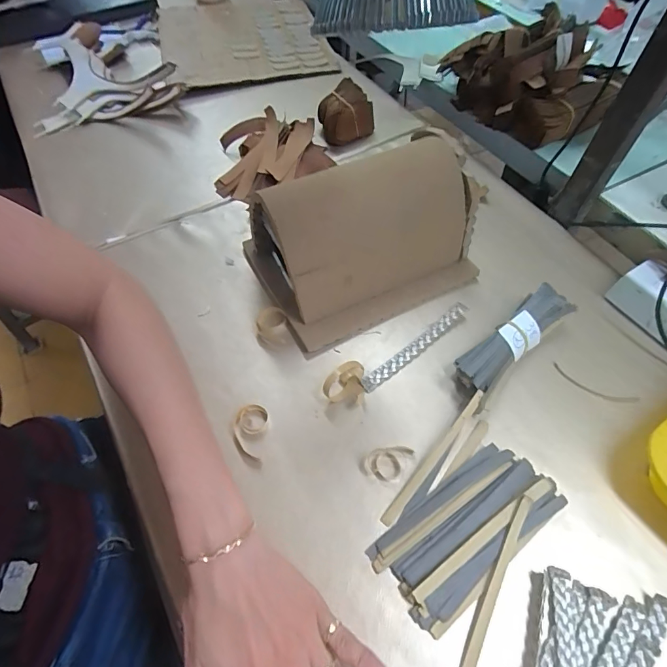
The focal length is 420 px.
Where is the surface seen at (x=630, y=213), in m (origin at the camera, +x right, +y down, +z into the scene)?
(0.340, -0.137, 0.479)

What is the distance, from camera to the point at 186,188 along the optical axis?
548mm

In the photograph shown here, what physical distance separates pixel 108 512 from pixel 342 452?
0.222 m

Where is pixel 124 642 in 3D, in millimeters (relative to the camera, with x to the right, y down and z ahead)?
(-178, 263, 356)

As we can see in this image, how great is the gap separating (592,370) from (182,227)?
464 mm

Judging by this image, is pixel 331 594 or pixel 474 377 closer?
pixel 331 594

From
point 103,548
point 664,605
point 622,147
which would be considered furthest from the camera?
point 622,147

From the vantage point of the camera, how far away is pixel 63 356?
111.7cm

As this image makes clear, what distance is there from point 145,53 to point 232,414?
2.254ft

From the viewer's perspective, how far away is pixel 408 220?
16.29 inches

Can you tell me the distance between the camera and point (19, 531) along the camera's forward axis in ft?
1.059

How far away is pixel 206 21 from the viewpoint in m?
0.773

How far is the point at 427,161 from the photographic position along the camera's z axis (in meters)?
0.393

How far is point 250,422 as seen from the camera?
36.6 centimetres

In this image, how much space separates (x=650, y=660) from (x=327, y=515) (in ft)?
0.750

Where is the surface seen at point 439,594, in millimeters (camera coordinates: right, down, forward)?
(74, 182, 291)

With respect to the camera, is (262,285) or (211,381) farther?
(262,285)

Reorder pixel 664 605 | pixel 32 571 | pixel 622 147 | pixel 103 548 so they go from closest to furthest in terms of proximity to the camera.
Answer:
pixel 664 605 < pixel 32 571 < pixel 103 548 < pixel 622 147

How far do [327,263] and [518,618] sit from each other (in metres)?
0.309

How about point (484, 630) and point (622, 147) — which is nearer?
point (484, 630)

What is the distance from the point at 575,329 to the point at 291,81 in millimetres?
545

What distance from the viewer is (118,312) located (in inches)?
12.43

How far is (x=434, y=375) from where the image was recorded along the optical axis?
0.391 metres
